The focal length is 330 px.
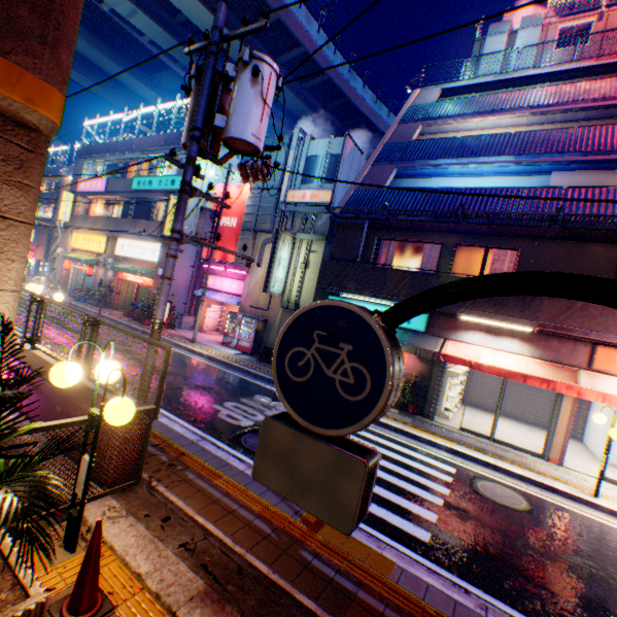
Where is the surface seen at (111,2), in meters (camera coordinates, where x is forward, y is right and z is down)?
(25.56, -15.25, -23.64)

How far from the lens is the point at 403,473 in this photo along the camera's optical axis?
8.15 meters

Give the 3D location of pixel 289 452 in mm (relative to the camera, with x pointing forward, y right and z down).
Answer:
(1394, -81, 616)

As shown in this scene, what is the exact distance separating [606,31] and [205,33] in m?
18.8

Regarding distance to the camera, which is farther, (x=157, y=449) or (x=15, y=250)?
(x=157, y=449)

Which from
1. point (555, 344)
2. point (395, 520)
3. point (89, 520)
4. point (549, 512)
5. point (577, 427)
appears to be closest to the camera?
point (89, 520)

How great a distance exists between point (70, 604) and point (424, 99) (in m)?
22.6

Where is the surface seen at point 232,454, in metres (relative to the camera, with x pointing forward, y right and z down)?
(7.13, -1.68, 3.21)

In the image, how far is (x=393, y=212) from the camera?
1194cm

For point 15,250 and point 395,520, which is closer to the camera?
point 15,250

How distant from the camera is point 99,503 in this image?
4.20 meters

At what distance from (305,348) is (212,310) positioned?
23086 millimetres

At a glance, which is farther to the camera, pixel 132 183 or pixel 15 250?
pixel 132 183

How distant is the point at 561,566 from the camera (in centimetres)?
587

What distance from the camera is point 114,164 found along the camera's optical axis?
26959 millimetres

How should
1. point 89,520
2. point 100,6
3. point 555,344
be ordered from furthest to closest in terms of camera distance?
point 100,6 > point 555,344 > point 89,520

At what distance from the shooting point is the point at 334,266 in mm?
13861

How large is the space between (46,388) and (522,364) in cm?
1276

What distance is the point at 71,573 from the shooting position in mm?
3226

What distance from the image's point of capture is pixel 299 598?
3766mm

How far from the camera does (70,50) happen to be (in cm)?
372

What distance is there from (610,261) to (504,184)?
5072 millimetres

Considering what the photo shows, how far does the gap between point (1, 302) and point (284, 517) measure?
4.80 meters
